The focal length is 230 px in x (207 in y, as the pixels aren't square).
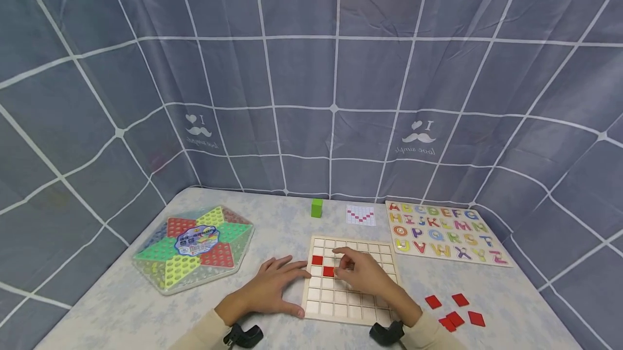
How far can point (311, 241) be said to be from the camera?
0.623 metres

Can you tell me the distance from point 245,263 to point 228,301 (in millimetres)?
132

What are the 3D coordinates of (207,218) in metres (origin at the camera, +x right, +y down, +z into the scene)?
(-0.310, 0.141, 0.663)

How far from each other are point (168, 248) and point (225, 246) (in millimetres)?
137

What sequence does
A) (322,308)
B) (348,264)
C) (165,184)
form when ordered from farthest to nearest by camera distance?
(165,184), (348,264), (322,308)

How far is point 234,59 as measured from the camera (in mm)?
507

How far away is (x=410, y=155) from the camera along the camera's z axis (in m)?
0.663

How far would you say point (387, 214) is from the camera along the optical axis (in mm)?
727

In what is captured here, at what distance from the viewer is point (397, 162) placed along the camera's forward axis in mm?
675

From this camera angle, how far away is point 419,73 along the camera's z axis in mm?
506

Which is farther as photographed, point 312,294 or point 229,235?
point 229,235

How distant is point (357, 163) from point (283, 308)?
1.425ft

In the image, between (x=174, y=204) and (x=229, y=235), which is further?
(x=174, y=204)

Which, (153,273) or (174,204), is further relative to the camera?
(174,204)

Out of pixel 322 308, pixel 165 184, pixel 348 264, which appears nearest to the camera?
pixel 322 308

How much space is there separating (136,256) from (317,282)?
0.441 metres

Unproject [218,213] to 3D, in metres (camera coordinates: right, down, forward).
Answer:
(-0.283, 0.128, 0.680)

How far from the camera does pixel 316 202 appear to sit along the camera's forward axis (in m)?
0.679

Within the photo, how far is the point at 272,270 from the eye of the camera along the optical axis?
51.6cm

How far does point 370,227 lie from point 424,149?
0.291 meters

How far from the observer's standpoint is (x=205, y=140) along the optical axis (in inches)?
26.76

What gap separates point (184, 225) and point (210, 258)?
0.500ft

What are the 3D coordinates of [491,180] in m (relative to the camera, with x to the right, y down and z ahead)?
(0.523, 0.021, 0.681)
